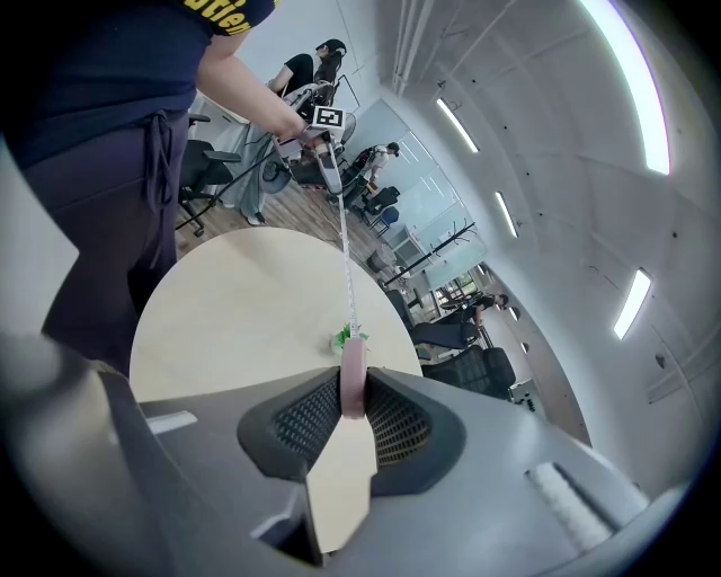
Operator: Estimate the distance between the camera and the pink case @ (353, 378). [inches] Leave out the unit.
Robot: 4
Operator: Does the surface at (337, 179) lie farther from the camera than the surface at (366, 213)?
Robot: no
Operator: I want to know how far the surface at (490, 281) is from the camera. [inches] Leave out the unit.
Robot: 188
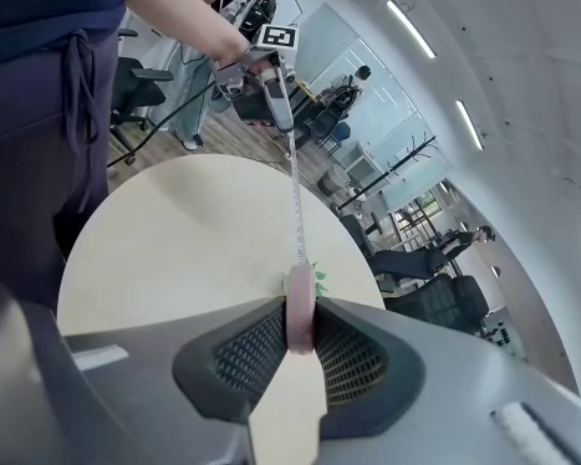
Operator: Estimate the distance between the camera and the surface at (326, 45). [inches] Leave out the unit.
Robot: 109
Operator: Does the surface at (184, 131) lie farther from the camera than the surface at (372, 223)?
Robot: no
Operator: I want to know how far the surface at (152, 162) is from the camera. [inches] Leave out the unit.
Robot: 46
